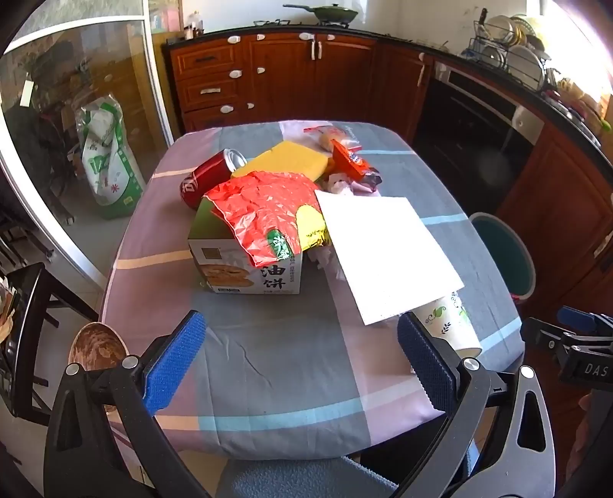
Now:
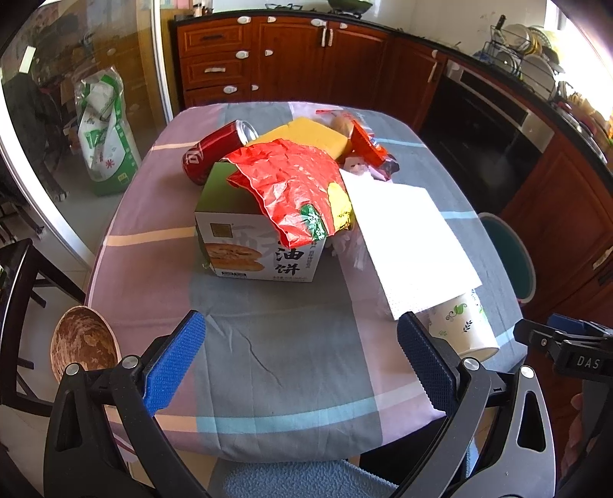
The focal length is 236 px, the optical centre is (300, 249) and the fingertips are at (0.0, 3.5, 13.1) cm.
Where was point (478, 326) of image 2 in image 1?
[458, 327]
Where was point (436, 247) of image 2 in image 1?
[411, 255]
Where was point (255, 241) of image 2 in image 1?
[241, 261]
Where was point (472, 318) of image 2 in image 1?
[451, 320]
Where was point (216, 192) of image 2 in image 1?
[204, 221]
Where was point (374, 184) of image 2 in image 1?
[352, 200]
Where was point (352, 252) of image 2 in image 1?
[334, 265]
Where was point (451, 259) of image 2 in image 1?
[429, 265]
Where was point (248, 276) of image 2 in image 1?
[241, 291]
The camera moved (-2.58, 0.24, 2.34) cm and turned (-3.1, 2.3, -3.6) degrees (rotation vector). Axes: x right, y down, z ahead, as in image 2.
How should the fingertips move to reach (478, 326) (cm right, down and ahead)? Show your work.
Match in image 1: (458, 327)
Lens distortion: too large to triangulate
Estimated depth: about 15.3 cm
Right of the camera: about 15.5 cm
Down from the camera: about 6.7 cm
From the fingertips = (right, down, depth) - fingertips = (15.5, 6.7, 15.3) - (0.0, 3.5, 13.1) = (15.5, 3.2, 2.2) cm
Would the fingertips close on that exact spot? no
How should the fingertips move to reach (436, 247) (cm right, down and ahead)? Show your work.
Match in image 1: (411, 255)
Lens distortion: too large to triangulate
Estimated depth: about 19.6 cm
Right of the camera: about 12.8 cm
Down from the camera: about -0.1 cm
From the fingertips = (right, down, depth) - fingertips = (12.8, -0.1, 19.6) - (0.0, 3.5, 13.1) = (12.8, -3.6, 6.5) cm
Would the fingertips close on that exact spot? no
